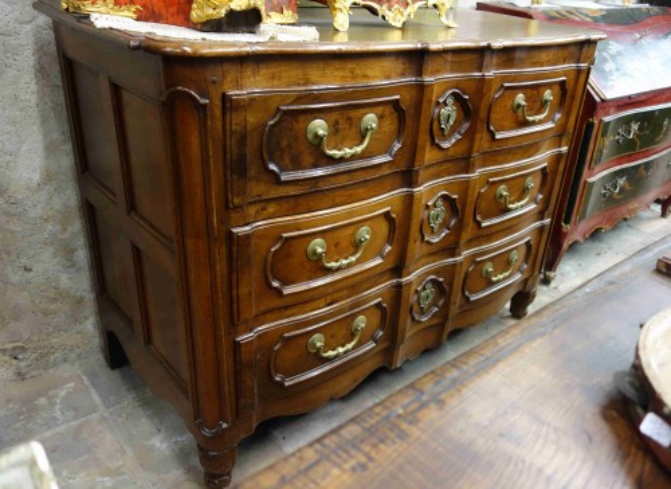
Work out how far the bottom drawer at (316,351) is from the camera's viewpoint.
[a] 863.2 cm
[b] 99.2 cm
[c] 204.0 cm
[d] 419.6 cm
c
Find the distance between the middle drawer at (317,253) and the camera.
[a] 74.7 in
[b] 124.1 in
a
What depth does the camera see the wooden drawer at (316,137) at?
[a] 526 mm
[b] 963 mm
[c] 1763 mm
c
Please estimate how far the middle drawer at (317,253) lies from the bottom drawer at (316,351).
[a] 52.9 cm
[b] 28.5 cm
b
